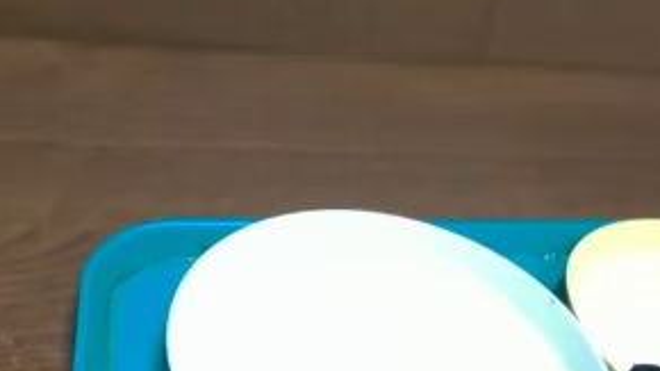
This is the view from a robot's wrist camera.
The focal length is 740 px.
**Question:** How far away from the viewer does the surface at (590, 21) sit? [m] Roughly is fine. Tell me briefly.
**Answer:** The surface at (590, 21) has a depth from the camera of 0.67 metres.

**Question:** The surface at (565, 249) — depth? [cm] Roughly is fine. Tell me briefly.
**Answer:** From the lens, the surface at (565, 249) is about 43 centimetres away.

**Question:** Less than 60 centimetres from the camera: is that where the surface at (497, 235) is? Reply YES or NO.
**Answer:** YES

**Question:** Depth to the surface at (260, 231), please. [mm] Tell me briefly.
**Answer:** From the lens, the surface at (260, 231) is about 367 millimetres away.

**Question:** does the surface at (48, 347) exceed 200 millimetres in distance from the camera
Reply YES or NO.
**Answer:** YES

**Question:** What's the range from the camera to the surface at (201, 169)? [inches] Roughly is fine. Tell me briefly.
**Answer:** Relative to the camera, the surface at (201, 169) sits at a depth of 18 inches.

